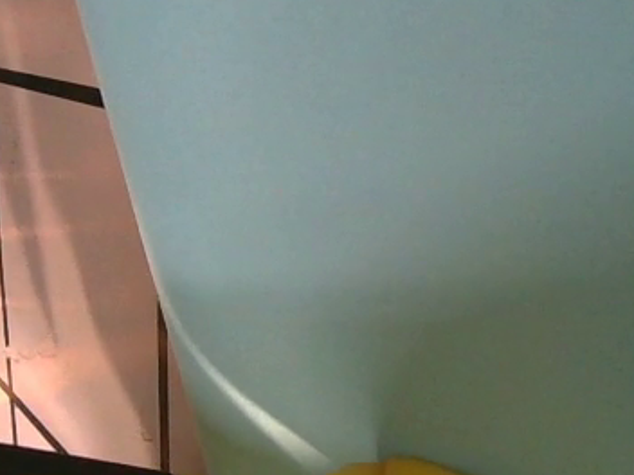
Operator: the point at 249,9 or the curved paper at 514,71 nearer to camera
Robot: the curved paper at 514,71
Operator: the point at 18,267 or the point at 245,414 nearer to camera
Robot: the point at 245,414
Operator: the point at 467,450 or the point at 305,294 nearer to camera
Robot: the point at 467,450
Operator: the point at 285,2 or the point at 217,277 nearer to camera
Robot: the point at 285,2
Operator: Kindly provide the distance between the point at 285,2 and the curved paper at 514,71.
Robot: 3.6 cm
